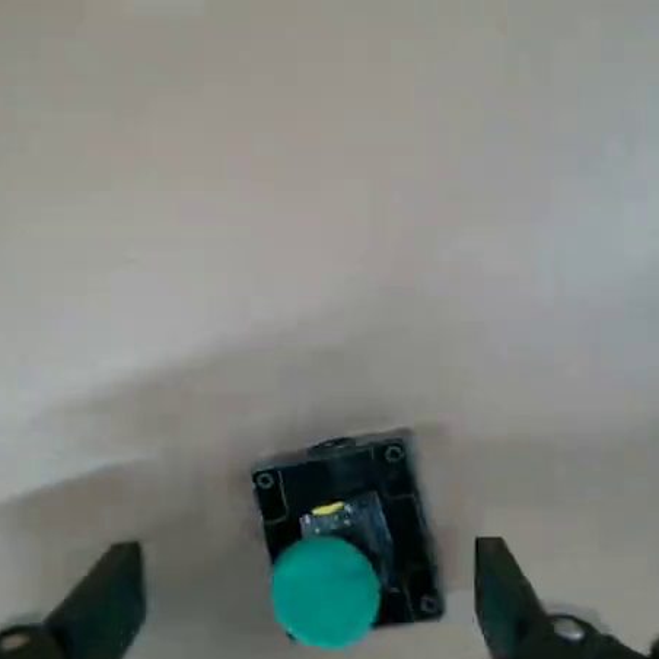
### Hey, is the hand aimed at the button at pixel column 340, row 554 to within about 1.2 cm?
no

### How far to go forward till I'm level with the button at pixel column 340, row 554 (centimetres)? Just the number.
5

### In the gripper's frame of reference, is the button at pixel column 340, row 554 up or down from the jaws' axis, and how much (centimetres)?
3 down

